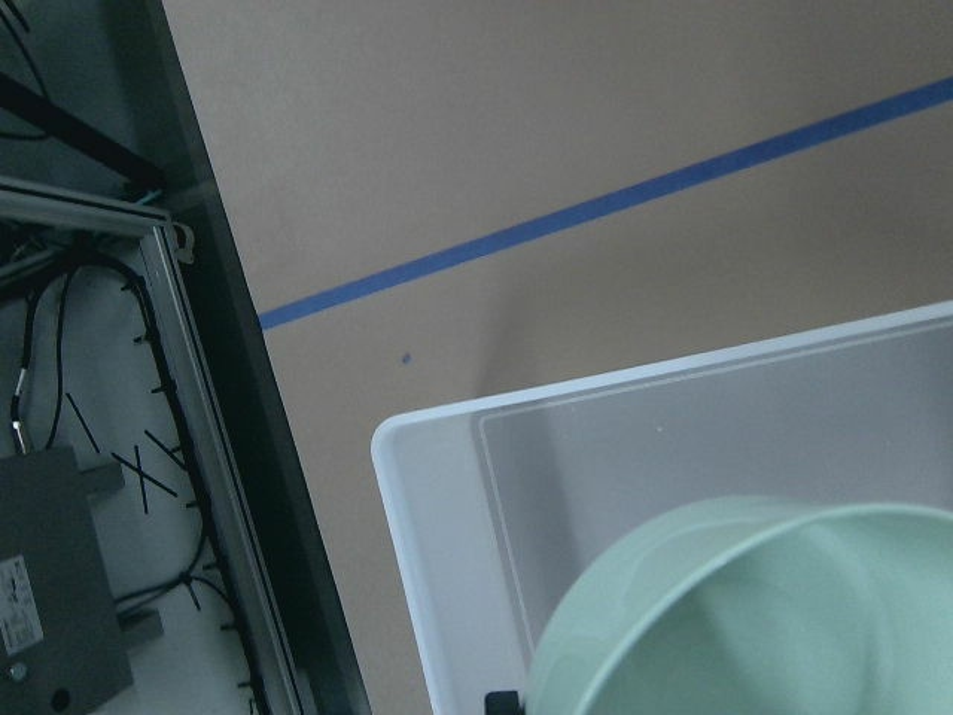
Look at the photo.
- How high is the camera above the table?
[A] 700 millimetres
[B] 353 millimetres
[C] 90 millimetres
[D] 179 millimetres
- [B] 353 millimetres
